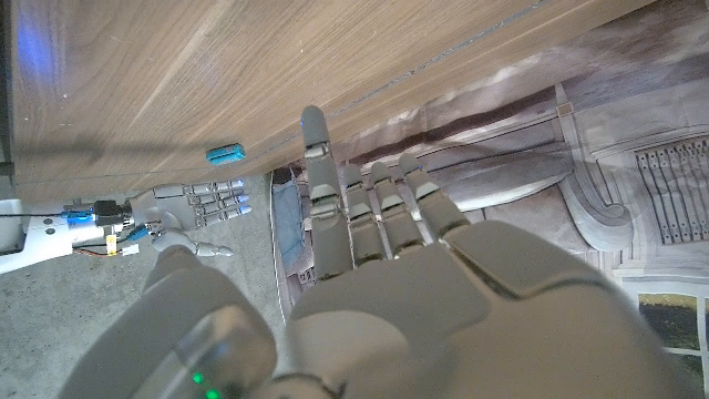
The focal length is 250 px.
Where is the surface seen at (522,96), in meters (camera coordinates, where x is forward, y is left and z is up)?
(0.617, -0.431, 0.247)

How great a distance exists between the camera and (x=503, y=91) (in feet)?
2.067

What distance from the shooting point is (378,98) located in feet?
1.876

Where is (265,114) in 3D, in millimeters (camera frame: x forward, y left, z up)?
(488, 165, 163)

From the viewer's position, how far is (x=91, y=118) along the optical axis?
1.114 ft

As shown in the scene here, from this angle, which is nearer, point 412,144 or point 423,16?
point 423,16

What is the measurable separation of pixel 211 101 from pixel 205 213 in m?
0.215

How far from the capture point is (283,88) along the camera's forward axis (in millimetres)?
400

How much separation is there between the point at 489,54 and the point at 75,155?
0.799 metres

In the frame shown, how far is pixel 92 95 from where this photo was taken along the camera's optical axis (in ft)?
0.966

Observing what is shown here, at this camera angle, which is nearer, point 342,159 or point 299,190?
point 342,159

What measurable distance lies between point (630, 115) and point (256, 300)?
1.302 metres

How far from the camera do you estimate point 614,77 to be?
519 mm

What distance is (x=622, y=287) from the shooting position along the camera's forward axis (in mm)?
574

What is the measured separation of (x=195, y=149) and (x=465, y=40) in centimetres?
59.1

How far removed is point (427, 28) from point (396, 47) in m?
0.047

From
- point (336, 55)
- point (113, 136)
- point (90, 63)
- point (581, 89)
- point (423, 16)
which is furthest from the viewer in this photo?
point (581, 89)

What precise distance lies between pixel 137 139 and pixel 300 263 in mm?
811

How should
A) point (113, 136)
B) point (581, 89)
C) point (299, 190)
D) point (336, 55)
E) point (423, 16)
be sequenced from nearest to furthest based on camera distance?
point (423, 16) < point (336, 55) < point (113, 136) < point (581, 89) < point (299, 190)

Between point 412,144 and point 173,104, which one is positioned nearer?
point 173,104

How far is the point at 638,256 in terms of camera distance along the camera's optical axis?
0.535 metres

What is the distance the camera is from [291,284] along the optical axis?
1.186 m

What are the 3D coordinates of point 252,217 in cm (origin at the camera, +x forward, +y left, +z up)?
(117.4, 45.9, -5.5)
